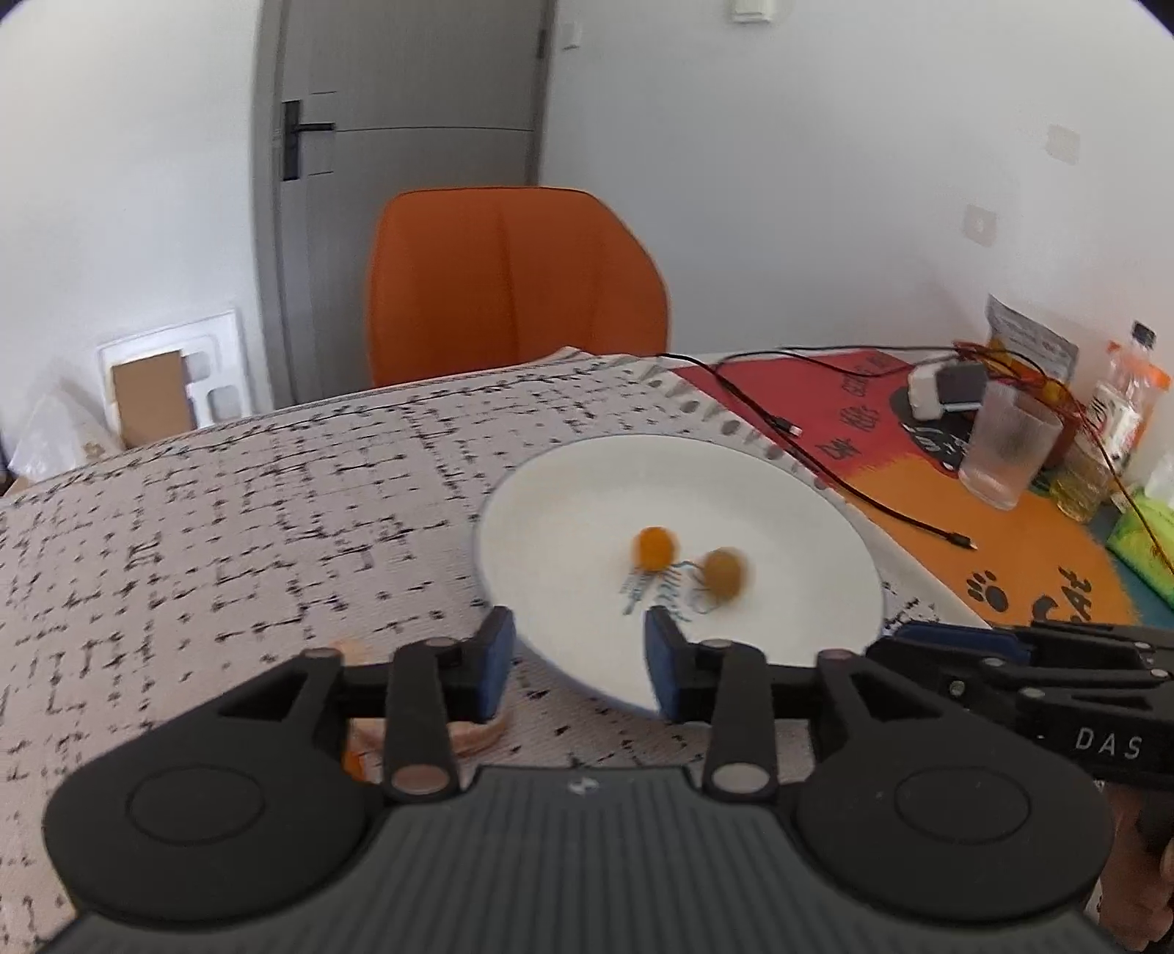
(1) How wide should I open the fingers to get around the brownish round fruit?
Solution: 0.026 meters.
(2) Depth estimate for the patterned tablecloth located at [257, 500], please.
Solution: 0.307 meters.
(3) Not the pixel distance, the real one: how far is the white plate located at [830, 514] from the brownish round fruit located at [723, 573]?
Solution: 0.083 meters.
